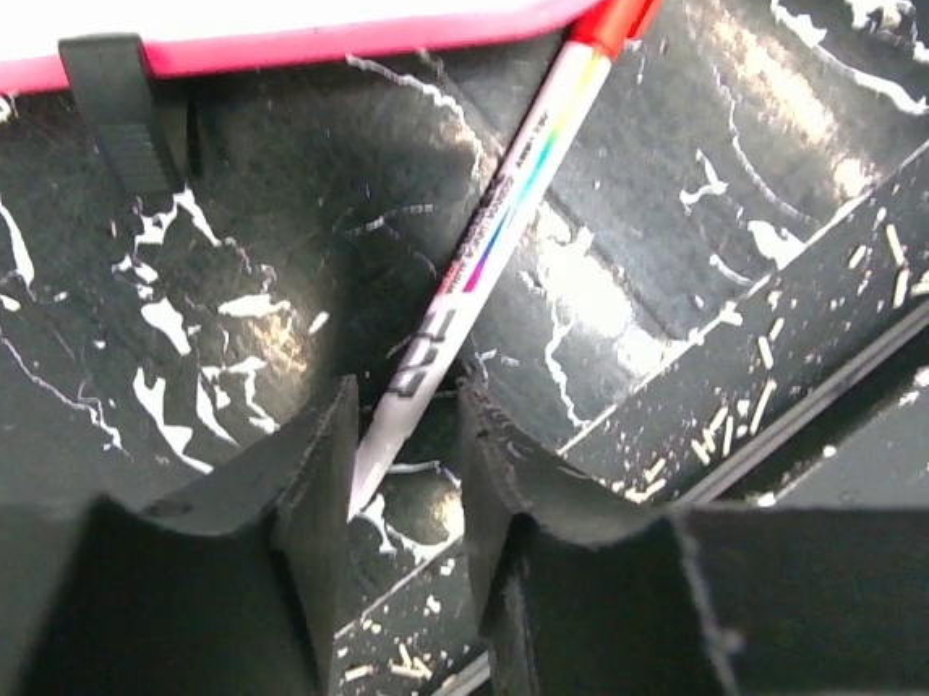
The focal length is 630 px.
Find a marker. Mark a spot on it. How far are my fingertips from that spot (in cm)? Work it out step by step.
Where the fingertips would meet: pixel (404, 394), depth ≈ 14.9 cm
Marker: pixel (621, 18), depth ≈ 12.8 cm
Forward = object depth − fingertip depth = 12.8 − 14.9 = -2.1 cm
Right of the fingertips ≈ 4.4 cm
Down from the fingertips ≈ -7.9 cm
Distance = √(forward² + right² + down²) = √((-2.1)² + 4.4² + (-7.9)²) = 9.3 cm
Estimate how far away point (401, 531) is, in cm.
16.0
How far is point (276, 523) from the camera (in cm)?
7.0
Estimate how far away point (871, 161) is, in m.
0.14
